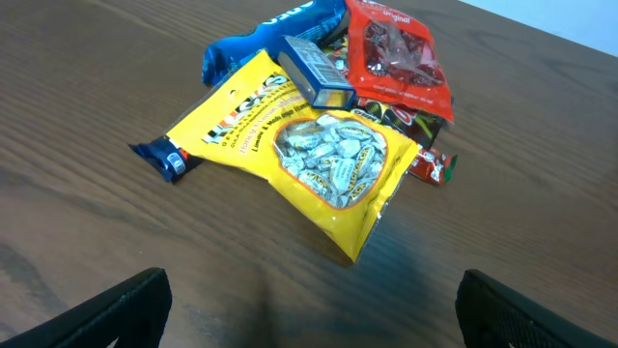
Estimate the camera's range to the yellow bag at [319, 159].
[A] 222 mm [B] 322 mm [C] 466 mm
A
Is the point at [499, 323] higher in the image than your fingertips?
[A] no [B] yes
A
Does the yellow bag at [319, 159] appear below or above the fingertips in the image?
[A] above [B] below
A
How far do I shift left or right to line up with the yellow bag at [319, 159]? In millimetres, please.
Right by 6 mm.
